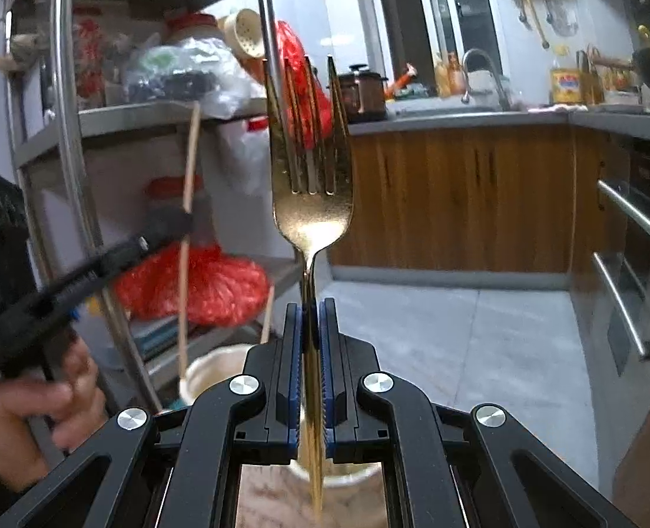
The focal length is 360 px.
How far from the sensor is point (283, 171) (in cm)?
12.0

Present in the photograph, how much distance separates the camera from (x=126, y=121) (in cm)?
46.2

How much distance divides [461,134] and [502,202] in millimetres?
333

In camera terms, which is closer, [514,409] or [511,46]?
[514,409]

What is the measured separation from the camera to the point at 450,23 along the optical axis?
5.606ft

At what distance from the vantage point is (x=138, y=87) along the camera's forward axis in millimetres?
506

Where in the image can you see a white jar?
(347, 490)

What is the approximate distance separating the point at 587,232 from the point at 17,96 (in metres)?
1.71

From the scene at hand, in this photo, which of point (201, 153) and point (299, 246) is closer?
point (299, 246)

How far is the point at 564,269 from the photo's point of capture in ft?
4.45

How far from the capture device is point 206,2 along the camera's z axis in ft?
2.61

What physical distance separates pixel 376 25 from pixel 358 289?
63.44 inches

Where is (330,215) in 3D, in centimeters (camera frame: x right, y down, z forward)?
(0.2, -1.6, 12.2)

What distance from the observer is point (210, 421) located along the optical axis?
0.221ft

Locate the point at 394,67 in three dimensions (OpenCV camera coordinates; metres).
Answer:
(0.443, -1.196, 1.972)

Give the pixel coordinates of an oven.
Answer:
(647, 259)

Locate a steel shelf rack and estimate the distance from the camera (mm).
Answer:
(70, 130), 387 mm

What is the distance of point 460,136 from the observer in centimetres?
136.0

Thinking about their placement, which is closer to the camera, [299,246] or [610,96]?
[299,246]

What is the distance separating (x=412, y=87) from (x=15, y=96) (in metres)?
1.98

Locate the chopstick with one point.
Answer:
(184, 277)

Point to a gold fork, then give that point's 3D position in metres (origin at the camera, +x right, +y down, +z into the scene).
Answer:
[310,189], at (-0.005, -0.025, 0.121)
